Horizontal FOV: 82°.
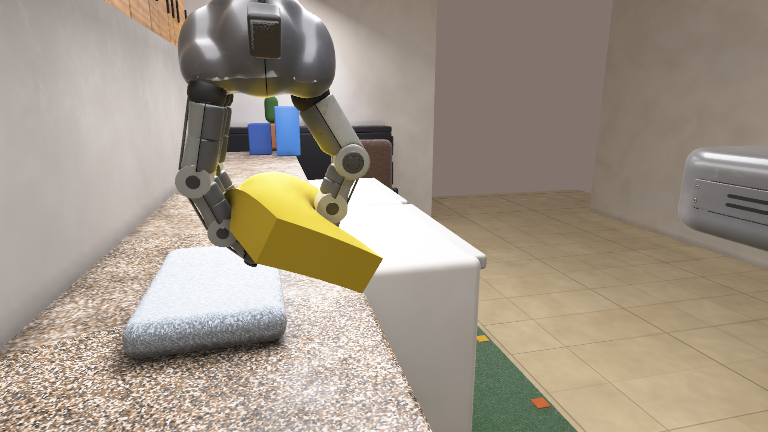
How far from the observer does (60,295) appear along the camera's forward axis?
0.672m

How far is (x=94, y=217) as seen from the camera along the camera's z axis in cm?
81.4

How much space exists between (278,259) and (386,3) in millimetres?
4325

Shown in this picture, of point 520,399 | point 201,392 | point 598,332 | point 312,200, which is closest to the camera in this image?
point 312,200

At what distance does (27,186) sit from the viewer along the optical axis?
1.969 feet

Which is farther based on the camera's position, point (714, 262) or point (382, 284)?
point (714, 262)

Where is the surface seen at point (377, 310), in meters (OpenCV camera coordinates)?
(-0.016, 0.228, 1.074)

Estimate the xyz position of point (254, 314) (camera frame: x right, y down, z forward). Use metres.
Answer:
(-0.151, 0.115, 0.522)

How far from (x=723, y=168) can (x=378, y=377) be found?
0.381 meters

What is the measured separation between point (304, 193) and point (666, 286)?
3.477 meters

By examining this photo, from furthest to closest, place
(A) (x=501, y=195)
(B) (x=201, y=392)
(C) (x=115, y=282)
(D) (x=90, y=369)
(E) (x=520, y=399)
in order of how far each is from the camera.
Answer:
(A) (x=501, y=195) → (E) (x=520, y=399) → (C) (x=115, y=282) → (D) (x=90, y=369) → (B) (x=201, y=392)

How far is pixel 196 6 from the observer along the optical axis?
3754 mm

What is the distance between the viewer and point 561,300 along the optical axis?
114.49 inches

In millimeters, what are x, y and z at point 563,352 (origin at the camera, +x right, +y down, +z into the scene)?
(923, 702, 2292)

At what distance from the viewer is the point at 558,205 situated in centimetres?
571.1

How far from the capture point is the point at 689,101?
13.231 feet

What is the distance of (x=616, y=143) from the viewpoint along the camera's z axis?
16.142 feet

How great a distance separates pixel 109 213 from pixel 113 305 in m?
0.324

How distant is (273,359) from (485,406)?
1.586m

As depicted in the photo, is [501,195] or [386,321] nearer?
[386,321]

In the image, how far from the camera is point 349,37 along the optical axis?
4102mm

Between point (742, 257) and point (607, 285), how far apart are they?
4.757ft

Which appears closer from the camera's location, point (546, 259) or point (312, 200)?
point (312, 200)
